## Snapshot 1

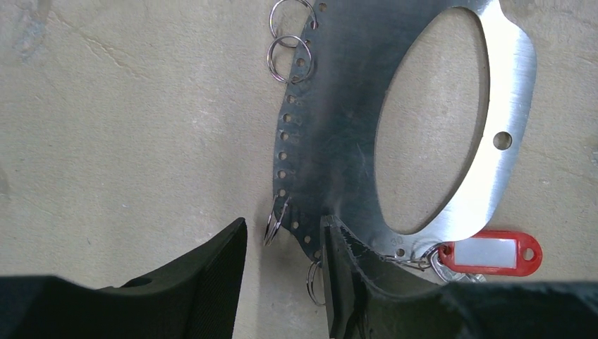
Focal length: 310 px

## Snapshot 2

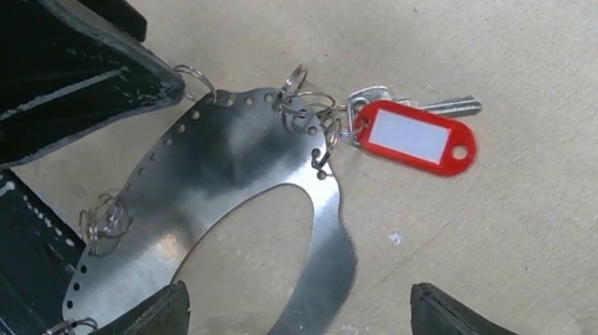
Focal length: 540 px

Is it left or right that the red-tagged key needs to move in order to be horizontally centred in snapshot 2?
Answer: left
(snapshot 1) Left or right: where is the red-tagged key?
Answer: right
